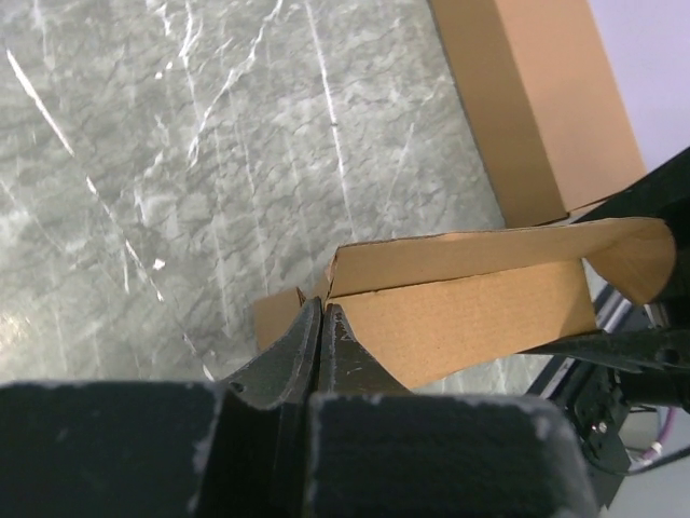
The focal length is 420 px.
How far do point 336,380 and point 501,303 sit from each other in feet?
0.52

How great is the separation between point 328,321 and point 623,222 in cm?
15.4

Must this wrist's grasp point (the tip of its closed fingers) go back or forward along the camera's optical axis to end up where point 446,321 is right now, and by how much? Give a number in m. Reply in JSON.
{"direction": "forward", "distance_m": 0.051}

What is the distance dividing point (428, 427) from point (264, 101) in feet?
1.00

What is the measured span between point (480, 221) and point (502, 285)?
19.1 centimetres

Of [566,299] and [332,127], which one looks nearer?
[566,299]

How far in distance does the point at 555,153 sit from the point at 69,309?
385mm

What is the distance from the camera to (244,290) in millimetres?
270

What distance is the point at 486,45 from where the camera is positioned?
0.38 meters

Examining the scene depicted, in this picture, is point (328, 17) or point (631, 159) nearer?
point (328, 17)

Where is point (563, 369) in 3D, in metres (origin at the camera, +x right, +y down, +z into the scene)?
(0.224, 0.110, 0.426)

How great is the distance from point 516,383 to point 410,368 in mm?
244

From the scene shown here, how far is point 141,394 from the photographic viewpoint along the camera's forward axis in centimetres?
3.3

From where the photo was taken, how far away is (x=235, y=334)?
0.26 meters

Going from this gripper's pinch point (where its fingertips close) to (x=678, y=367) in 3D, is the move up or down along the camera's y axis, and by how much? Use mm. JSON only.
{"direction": "down", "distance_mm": 31}

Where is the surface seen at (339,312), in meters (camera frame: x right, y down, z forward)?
(-0.001, 0.015, 0.129)

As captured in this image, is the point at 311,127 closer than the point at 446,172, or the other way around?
the point at 311,127

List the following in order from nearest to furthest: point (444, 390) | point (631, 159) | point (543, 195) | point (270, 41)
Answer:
1. point (270, 41)
2. point (444, 390)
3. point (543, 195)
4. point (631, 159)

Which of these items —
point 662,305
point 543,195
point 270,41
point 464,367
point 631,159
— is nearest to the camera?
point 464,367

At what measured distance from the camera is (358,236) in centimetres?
32.3

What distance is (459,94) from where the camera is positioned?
41.4 centimetres

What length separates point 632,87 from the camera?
0.56 m

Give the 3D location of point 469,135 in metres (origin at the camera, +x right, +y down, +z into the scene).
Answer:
(0.124, -0.124, 0.413)

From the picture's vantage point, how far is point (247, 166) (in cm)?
28.6

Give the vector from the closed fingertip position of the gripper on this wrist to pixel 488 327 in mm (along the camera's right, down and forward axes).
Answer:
(78, 15, 61)

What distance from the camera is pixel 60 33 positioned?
9.50 inches

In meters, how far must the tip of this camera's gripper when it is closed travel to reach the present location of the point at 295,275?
0.14
